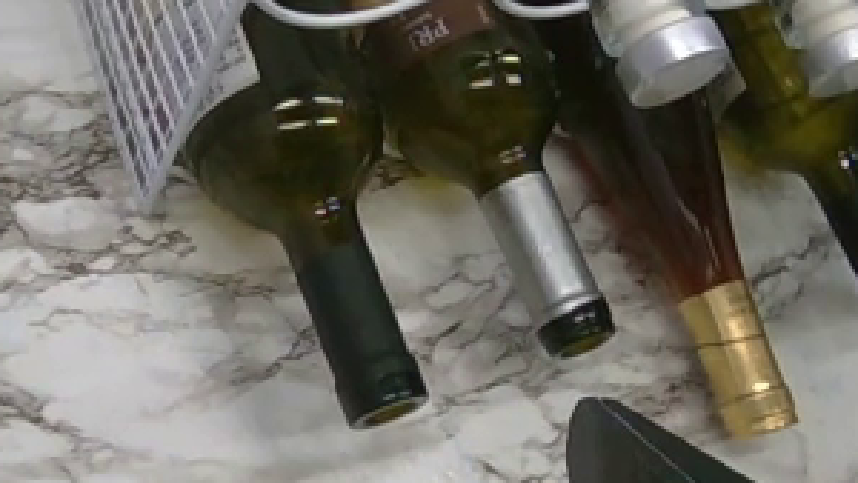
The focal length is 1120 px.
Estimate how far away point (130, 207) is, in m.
0.44
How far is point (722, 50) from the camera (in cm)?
34.7
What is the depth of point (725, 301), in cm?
46.4
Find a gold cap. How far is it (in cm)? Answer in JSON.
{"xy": [750, 390], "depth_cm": 45.7}
